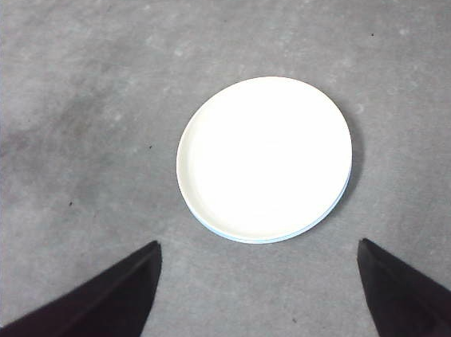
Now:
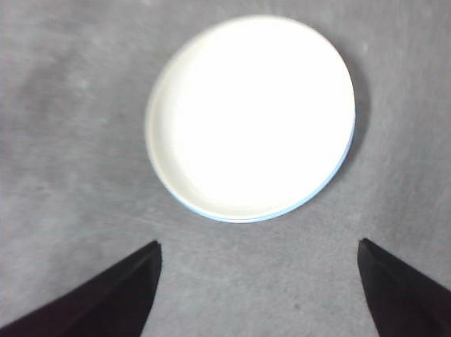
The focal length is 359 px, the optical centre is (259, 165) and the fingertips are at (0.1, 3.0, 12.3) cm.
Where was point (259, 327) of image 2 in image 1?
[260, 336]
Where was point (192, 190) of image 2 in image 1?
[210, 213]
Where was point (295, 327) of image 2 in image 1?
out of view
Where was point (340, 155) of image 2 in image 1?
[339, 191]
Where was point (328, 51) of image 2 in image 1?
[330, 108]
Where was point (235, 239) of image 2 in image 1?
[244, 259]
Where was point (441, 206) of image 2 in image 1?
[418, 243]
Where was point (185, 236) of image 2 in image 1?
[200, 254]
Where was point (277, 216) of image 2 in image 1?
[282, 240]
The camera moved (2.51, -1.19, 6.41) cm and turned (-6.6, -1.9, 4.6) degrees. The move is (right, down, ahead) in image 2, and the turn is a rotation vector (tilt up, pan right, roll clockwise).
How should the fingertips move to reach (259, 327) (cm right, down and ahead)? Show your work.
Match in image 1: (260, 336)
Lens distortion: small
With the camera's turn undone = (260, 336) rotated by (6.6, 1.9, -4.6) degrees = (283, 287)
Parallax in y = 287 - 327 = -40 px
Pixels from centre = 287 - 165 = 122 px
Depth = (focal length * move down - pixels from centre * move ahead) / parallax = (359 * (-1.19) - 122 * 6.41) / (-40) = (-427.21 - 782.02) / (-40) = -1209.23 / (-40) = 30.2 cm
Right of the camera = (x - centre x) * depth / focal length = (259 - 259) * 30.2 / 359 = 0.0 cm
Down from the camera = (y - centre y) * depth / focal length = (327 - 165) * 30.2 / 359 = 13.6 cm
From the fingertips = (right, down, depth) - fingertips = (0.0, 13.6, 30.2) - (0.1, 3.0, 12.3) = (-0.1, 10.6, 17.9) cm
Is that point where the fingertips would close? no
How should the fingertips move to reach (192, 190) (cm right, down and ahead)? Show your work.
Match in image 1: (210, 213)
Lens distortion: small
With the camera's turn undone = (210, 213) rotated by (6.6, 1.9, -4.6) degrees = (225, 175)
Parallax in x = 225 - 192 = 33 px
Pixels from centre = 225 - 259 = -34 px
Depth = (focal length * move right - pixels from centre * move ahead) / parallax = (359 * 2.51 - (-34) * 6.41) / 33 = (901.09 - (-217.94)) / 33 = 1119.03 / 33 = 33.9 cm
Right of the camera = (x - centre x) * depth / focal length = (192 - 259) * 33.9 / 359 = -6.3 cm
Down from the camera = (y - centre y) * depth / focal length = (190 - 165) * 33.9 / 359 = 2.4 cm
From the fingertips = (right, down, depth) - fingertips = (-6.3, 2.4, 33.9) - (0.1, 3.0, 12.3) = (-6.4, -0.6, 21.6) cm
Is that point where the fingertips would close? no
